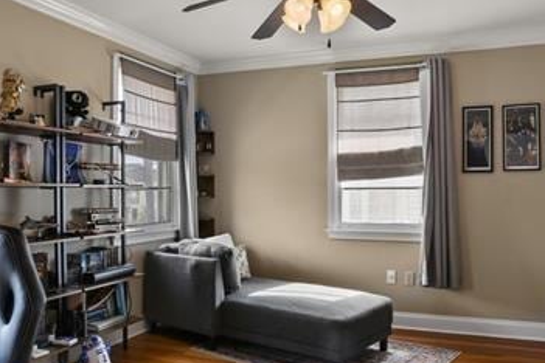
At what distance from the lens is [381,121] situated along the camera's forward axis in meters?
4.75

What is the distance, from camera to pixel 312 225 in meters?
4.96

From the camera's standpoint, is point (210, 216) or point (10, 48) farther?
point (210, 216)

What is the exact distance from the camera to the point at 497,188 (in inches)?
172

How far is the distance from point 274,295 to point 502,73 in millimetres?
2594

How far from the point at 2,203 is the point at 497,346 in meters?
3.67

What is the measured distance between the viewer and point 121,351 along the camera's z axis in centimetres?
403

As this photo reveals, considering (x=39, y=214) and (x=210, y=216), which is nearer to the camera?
(x=39, y=214)

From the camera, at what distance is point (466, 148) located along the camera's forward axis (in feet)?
14.6

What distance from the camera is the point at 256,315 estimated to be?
383cm

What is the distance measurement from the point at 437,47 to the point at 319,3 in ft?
7.30

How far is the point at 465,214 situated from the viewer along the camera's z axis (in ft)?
14.6

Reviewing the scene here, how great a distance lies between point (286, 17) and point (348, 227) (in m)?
2.56

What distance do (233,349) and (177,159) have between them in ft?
6.16

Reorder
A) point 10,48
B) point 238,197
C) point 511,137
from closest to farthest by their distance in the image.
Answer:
point 10,48, point 511,137, point 238,197

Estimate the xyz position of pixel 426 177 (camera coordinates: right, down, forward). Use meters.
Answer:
(1.30, -0.03, 4.45)

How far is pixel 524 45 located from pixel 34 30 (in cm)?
367

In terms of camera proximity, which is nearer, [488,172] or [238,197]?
[488,172]

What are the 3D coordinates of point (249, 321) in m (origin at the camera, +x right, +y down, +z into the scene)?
(-0.17, 1.03, 3.86)

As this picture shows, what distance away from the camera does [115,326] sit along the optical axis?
13.0 feet

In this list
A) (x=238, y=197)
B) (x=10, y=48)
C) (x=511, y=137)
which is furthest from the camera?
(x=238, y=197)

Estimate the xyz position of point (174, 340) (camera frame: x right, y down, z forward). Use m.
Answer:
(-0.79, 1.29, 4.28)

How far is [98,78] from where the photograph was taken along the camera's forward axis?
13.6 ft
